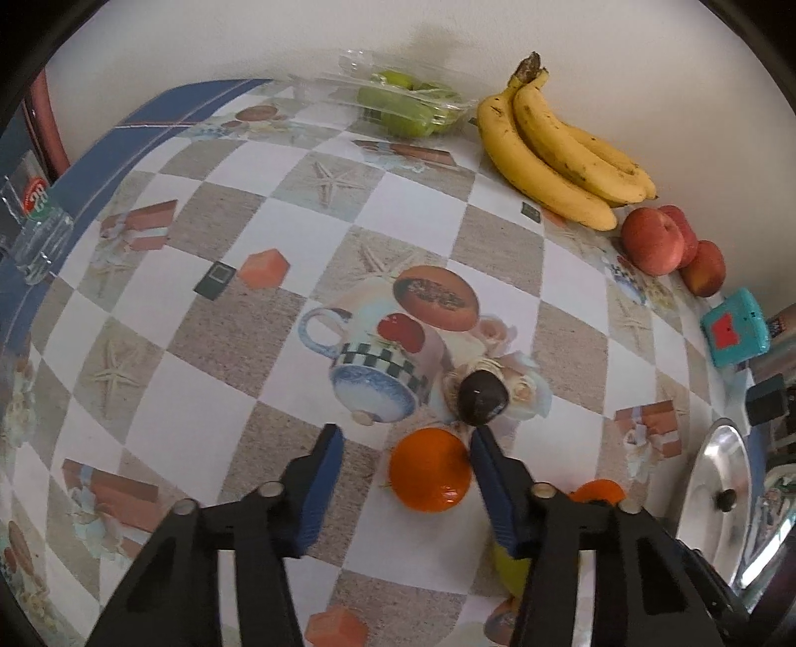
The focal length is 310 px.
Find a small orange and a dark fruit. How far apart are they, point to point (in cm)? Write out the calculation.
Small orange: at (429, 464), depth ≈ 11.2 cm
Dark fruit: at (482, 391), depth ≈ 13.8 cm
Difference across the image ≈ 3.6 cm
Depth difference = 13.8 - 11.2 = 2.6 cm
Straight-line distance = √(difference across the image² + depth difference²) = √(3.6² + 2.6²) = 4.4 cm
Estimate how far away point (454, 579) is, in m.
0.12
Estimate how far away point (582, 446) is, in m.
0.16
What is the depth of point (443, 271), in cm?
18.2
